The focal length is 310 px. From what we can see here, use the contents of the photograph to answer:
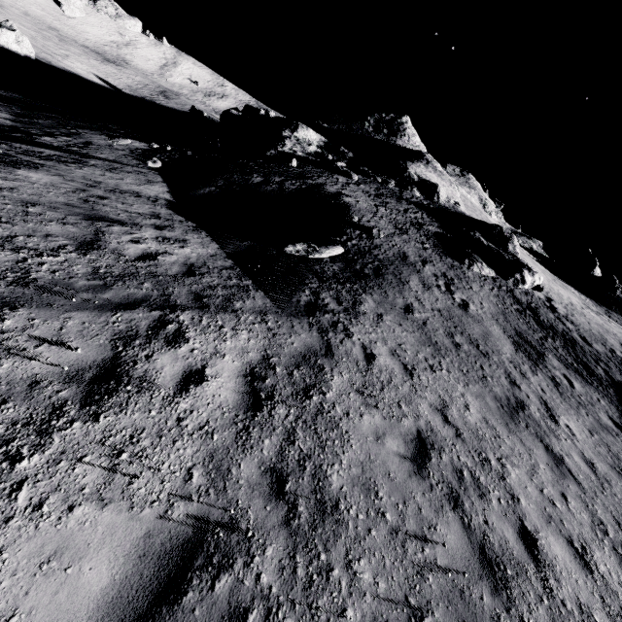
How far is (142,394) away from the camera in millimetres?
4324

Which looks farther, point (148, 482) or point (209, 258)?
point (209, 258)

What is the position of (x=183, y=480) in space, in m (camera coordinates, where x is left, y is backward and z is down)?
(1.54, -3.75, 2.04)

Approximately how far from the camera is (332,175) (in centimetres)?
2483

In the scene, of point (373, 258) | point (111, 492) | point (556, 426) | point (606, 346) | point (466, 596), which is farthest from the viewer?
point (606, 346)

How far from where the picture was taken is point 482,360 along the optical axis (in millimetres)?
9789

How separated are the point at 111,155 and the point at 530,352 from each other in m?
21.0

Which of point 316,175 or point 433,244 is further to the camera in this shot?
point 316,175

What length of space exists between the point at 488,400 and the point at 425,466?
3781 mm

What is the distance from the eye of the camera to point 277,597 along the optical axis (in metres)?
3.18

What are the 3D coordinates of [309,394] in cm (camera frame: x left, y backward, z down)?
(3, -561, 150)

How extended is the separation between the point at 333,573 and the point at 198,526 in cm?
161

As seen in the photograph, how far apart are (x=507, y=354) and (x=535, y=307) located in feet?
29.5

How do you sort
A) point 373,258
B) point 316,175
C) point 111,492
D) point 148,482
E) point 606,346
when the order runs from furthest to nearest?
point 316,175 → point 606,346 → point 373,258 → point 148,482 → point 111,492

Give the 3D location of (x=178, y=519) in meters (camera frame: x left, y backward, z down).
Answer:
(1.46, -3.42, 2.29)

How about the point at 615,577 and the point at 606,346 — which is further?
the point at 606,346

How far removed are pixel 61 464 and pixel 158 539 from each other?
4.34 ft

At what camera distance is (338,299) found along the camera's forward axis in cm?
938

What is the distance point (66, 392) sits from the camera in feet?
12.8

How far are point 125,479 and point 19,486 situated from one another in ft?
2.99

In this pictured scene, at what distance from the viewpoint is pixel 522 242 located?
48.6 metres

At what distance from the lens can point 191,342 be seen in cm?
543

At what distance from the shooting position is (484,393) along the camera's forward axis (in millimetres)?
8211
